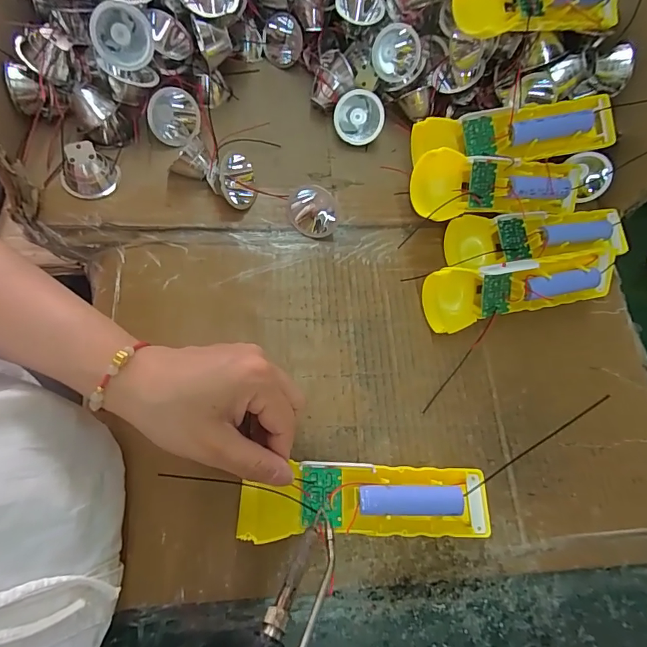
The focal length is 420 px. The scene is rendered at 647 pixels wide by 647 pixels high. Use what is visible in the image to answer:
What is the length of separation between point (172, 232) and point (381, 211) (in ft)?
0.575

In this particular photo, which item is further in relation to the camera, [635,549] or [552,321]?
[552,321]

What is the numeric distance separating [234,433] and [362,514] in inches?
3.85

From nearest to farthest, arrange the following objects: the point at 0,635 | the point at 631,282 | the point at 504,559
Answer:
the point at 0,635 < the point at 504,559 < the point at 631,282

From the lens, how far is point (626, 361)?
33.0 cm

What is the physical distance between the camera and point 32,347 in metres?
0.226

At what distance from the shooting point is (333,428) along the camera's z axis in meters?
0.306

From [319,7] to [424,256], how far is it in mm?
241

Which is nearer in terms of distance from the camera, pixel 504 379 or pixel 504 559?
pixel 504 559

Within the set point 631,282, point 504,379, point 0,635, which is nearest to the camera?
point 0,635

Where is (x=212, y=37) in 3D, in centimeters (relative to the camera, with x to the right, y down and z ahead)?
(-8.8, -22.7, 33.7)

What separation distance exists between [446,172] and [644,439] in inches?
9.56

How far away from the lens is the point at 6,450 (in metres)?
0.197

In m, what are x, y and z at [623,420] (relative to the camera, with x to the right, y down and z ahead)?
(0.221, 0.071, 0.312)

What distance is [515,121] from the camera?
329 millimetres

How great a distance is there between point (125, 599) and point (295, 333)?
0.201 m

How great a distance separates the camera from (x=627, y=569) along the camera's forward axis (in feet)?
0.917

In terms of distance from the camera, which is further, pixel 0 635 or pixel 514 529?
pixel 514 529

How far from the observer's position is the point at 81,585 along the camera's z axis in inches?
7.91

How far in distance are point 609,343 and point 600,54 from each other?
0.232 metres

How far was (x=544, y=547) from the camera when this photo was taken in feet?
0.920

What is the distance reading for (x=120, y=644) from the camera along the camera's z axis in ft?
0.834

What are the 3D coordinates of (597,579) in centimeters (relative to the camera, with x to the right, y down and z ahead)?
(18.0, 16.8, 27.9)
